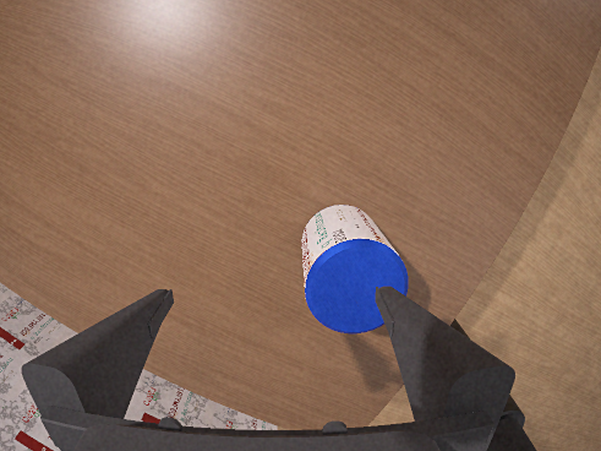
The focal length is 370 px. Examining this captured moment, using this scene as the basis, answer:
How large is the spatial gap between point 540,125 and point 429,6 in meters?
0.17

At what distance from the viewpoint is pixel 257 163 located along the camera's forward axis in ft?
1.09

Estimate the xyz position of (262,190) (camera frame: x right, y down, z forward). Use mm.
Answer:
(-35, -32, 340)

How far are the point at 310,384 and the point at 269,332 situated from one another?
8.6 centimetres

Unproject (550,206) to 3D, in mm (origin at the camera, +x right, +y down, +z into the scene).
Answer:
(831, -67, 1034)

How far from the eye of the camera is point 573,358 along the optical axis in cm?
122.4

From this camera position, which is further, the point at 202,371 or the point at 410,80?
the point at 202,371

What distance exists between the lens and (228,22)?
296 millimetres

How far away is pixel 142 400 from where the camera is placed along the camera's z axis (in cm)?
62.8

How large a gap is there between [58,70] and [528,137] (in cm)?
49.1

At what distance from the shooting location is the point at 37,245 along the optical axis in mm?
350

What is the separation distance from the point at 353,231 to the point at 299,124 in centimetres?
12.0

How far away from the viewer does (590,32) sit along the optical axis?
0.29 metres

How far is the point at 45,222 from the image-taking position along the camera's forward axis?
0.34 metres

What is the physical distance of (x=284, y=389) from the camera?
405mm

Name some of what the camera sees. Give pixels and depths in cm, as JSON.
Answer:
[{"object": "can", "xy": [348, 269], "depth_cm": 24.4}]
